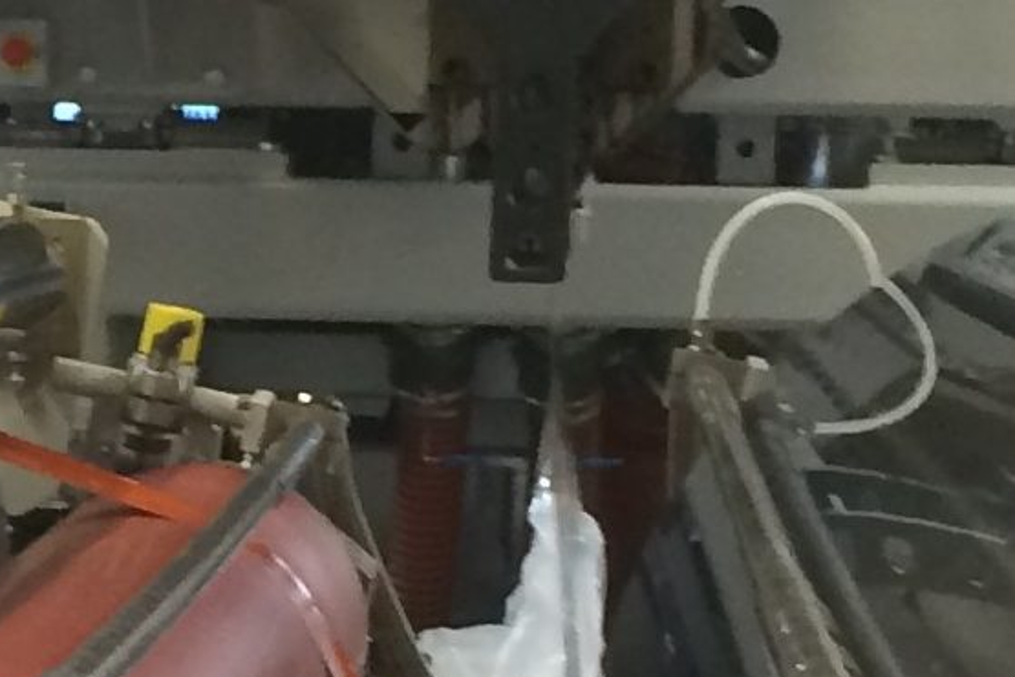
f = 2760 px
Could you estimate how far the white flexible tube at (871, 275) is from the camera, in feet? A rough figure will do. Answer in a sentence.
I'd estimate 9 ft.
